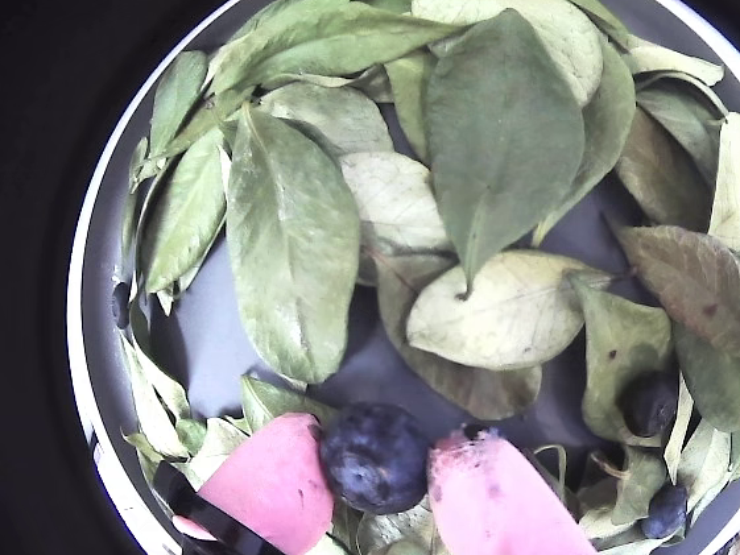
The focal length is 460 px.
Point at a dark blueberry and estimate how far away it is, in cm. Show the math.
Position in the image: (649, 396)
Opposite edges: (648, 372), (648, 437)
Apparent size = 437 - 372 = 65 px
Actual size ~ 1.5 cm
Distance = focal length * actual size / apparent size = 460 * 1.5 / 65 = 10.6 cm
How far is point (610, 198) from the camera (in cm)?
10.7
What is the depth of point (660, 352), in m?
0.102
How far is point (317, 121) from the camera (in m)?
0.106
